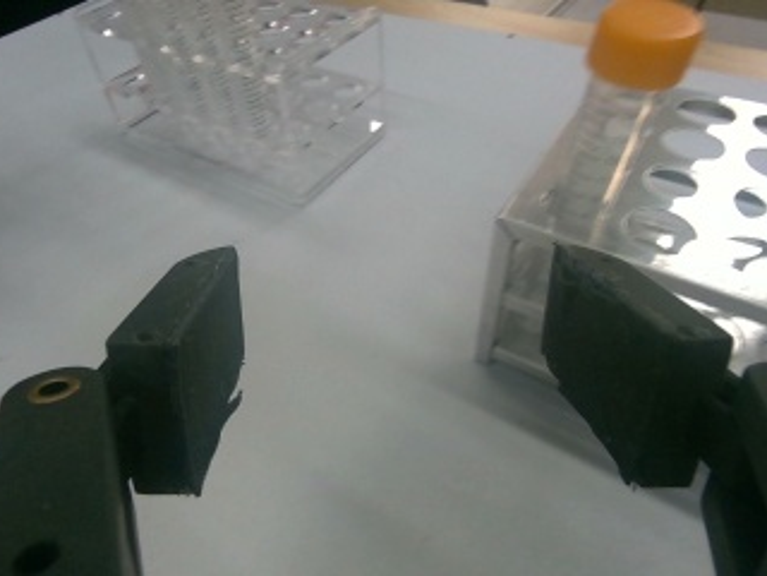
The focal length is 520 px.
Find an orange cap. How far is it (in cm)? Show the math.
Location: (648, 34)
Edges: (598, 25), (690, 59)
Size in pixels = √((690 − 598)² + (59 − 25)²) = 98 px
Physical size ≈ 2.0 cm
Distance = focal length × physical size / size in pixels = 520 × 2.0 / 98 = 10.6 cm
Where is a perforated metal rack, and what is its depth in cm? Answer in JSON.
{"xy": [732, 214], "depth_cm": 14.3}
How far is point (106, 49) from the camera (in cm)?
42.6
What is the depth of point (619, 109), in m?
0.117
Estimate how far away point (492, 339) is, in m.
0.189
